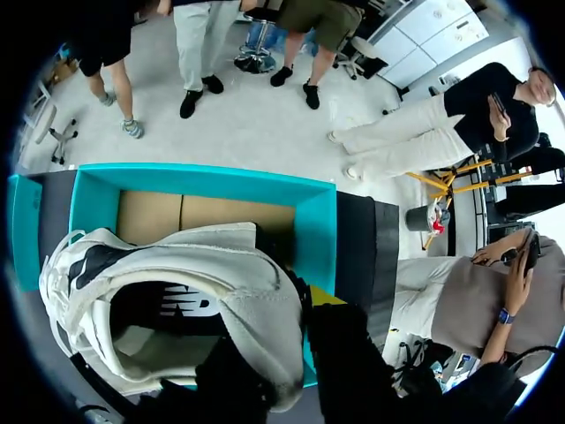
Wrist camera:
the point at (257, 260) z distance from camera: 9.1 centimeters
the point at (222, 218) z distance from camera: 30.2 centimeters
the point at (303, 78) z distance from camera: 135.1 centimeters
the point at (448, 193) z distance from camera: 133.3 centimeters
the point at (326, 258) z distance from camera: 23.3 centimeters
